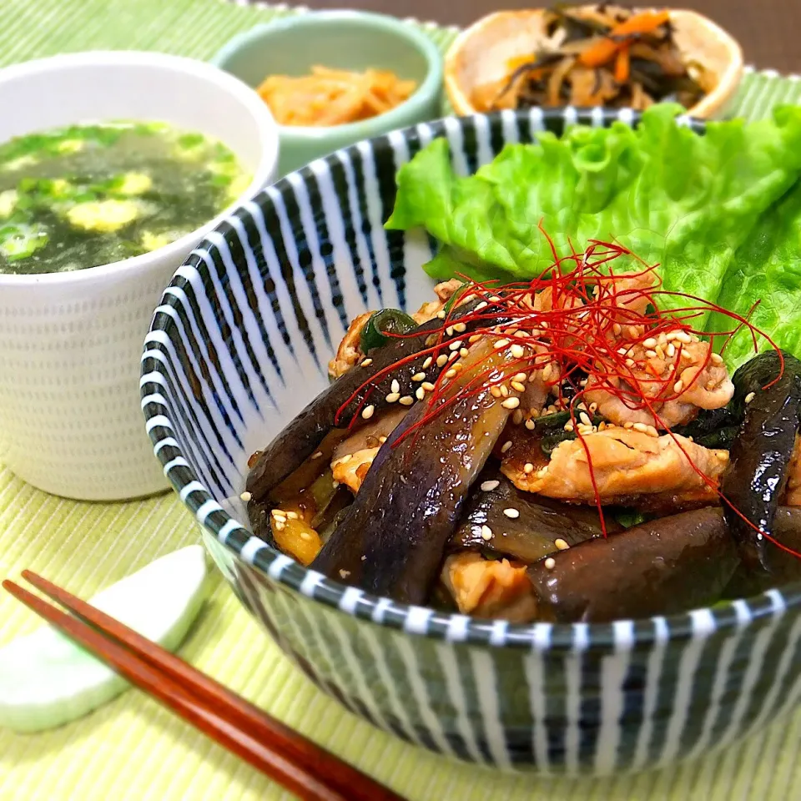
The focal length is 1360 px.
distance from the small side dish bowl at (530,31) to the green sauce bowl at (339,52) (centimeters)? 6.7 centimeters
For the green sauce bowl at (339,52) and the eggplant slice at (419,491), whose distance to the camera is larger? The green sauce bowl
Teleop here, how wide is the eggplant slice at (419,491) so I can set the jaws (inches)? 0.9 inches
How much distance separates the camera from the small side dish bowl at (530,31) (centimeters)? 46.9 centimeters
